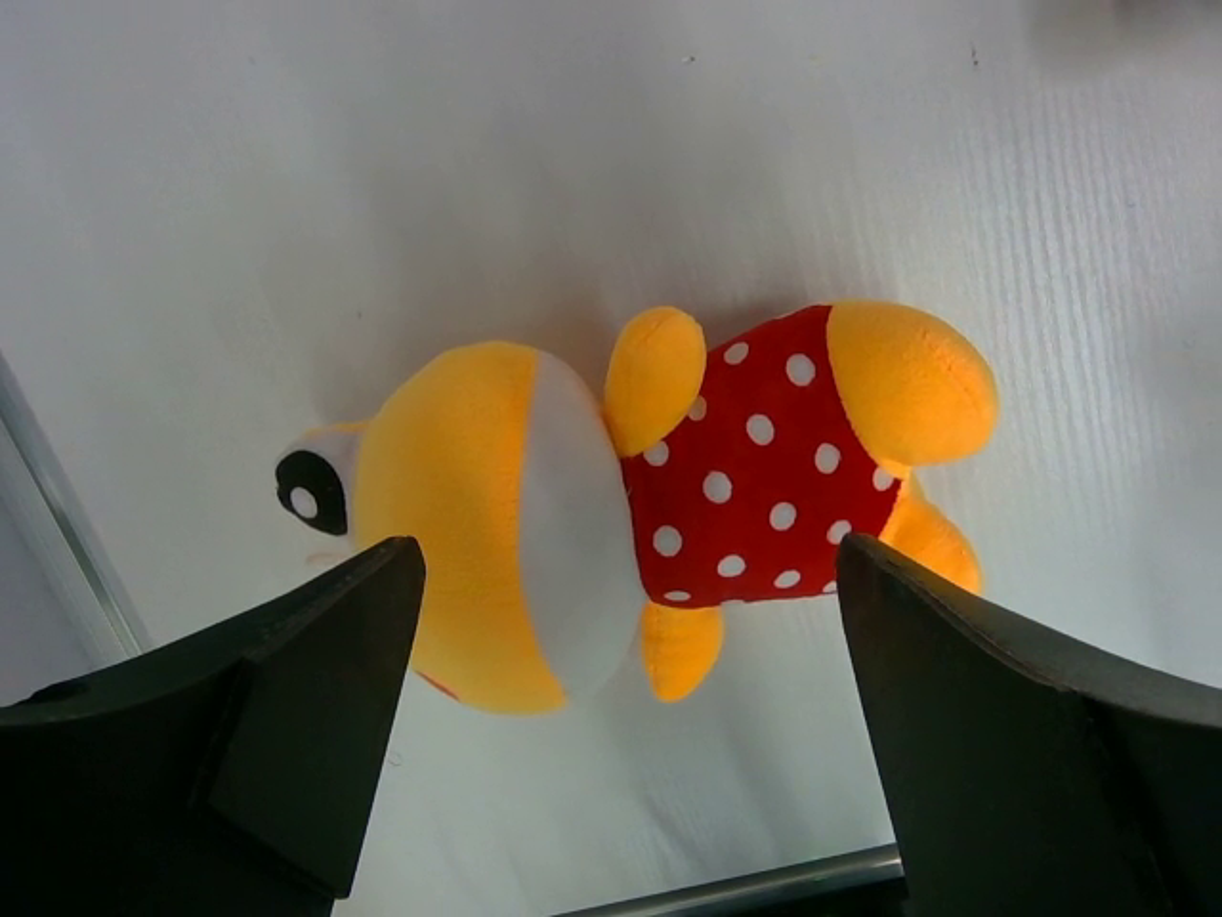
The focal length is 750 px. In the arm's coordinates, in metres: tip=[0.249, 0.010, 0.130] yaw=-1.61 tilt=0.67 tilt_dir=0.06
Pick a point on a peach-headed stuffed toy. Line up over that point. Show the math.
Peach-headed stuffed toy: at (592, 530)
Going straight down, the gripper lands at: (642, 493)
Gap right in the picture ≈ -0.012 m
Gap up in the picture ≈ -0.007 m
Picture right, in the arm's axes = (cos(yaw), sin(yaw)) = (cos(-1.61), sin(-1.61)) = (-0.039, -0.999)
Picture up, in the arm's axes = (-sin(yaw), cos(yaw)) = (0.999, -0.039)
Move = gap right * picture right + gap up * picture up = -0.012 * (-0.039, -0.999) + (-0.007) * (0.999, -0.039) = (-0.007, 0.012) m
Target = tip + move = (0.249, 0.010) + (-0.007, 0.012) = (0.242, 0.022) m
Distance to move = sqrt((-0.007)^2 + 0.012^2) = 0.014 m
Lined up to begin with (within 0.02 m)? 0.014 < 0.02, so yes
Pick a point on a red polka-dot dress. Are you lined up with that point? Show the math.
Red polka-dot dress: at (745, 501)
Going straight down, the gripper lands at: (642, 493)
Gap right in the picture ≈ 0.027 m
Gap up in the picture ≈ -0.002 m
Picture right, in the arm's axes = (cos(yaw), sin(yaw)) = (cos(-1.61), sin(-1.61)) = (-0.039, -0.999)
Picture up, in the arm's axes = (-sin(yaw), cos(yaw)) = (0.999, -0.039)
Move = gap right * picture right + gap up * picture up = 0.027 * (-0.039, -0.999) + (-0.002) * (0.999, -0.039) = (-0.003, -0.027) m
Target = tip + move = (0.249, 0.010) + (-0.003, -0.027) = (0.246, -0.017) m
Distance to move = sqrt((-0.003)^2 + (-0.027)^2) = 0.027 m
Lined up (within 0.02 m)? 0.027 >= 0.02, so no
